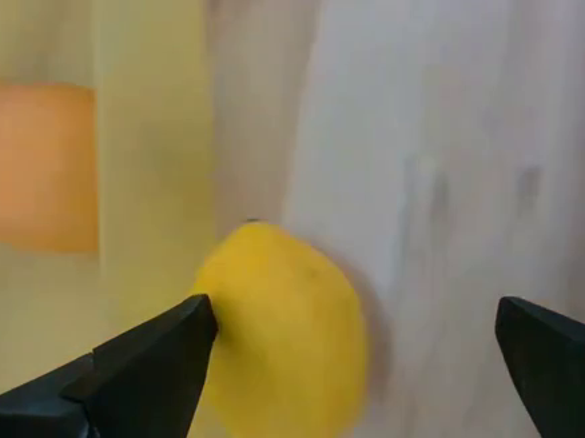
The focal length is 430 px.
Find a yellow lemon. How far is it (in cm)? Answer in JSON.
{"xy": [283, 349], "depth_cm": 10.9}
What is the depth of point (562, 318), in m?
0.091
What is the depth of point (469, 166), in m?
0.144
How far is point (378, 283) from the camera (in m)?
0.146
